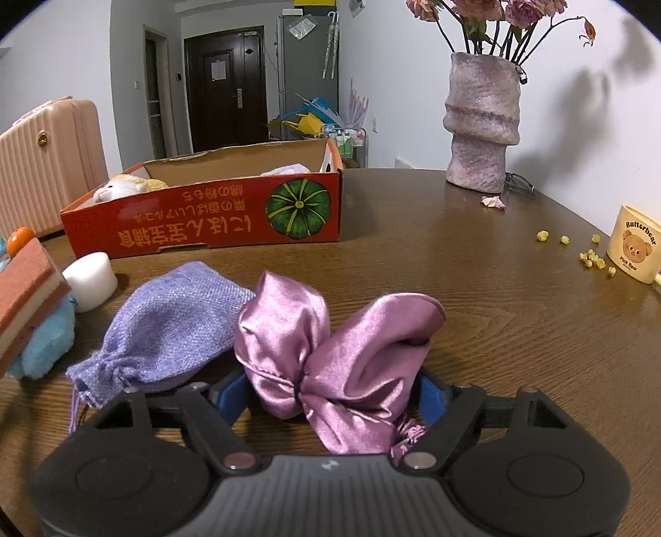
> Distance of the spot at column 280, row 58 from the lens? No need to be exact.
85 in
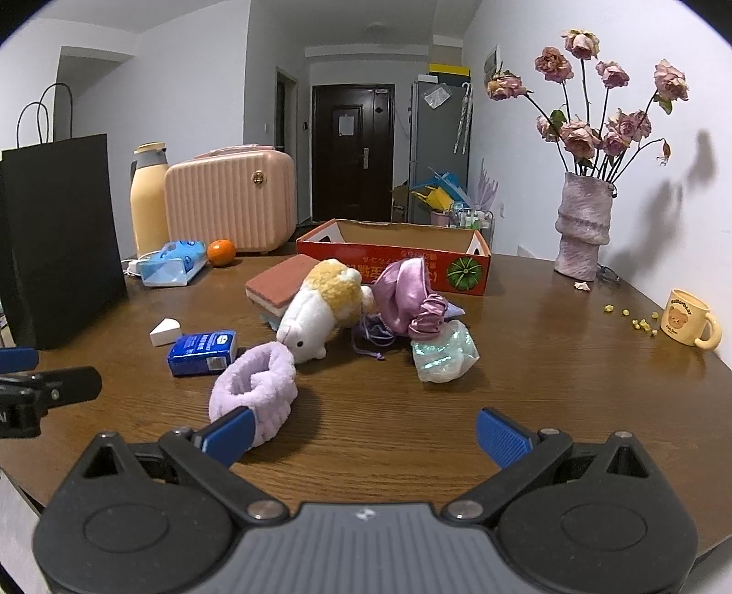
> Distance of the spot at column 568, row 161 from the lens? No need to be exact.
41 in
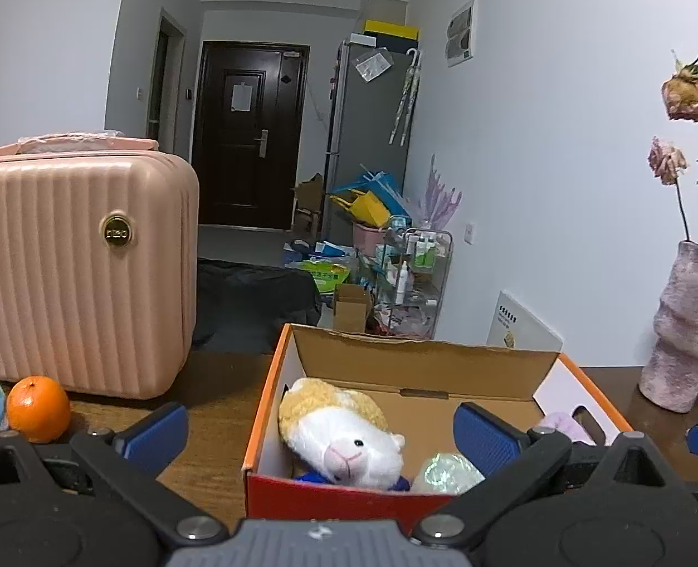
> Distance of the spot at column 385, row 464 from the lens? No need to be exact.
10 in
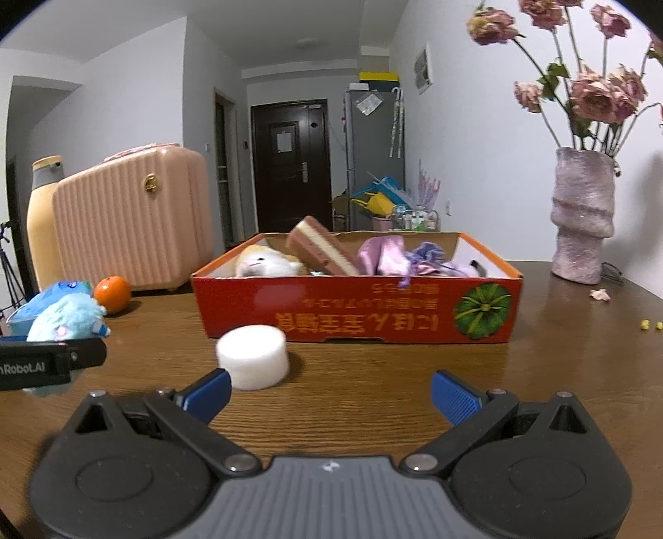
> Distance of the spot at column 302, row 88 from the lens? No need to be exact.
153 in
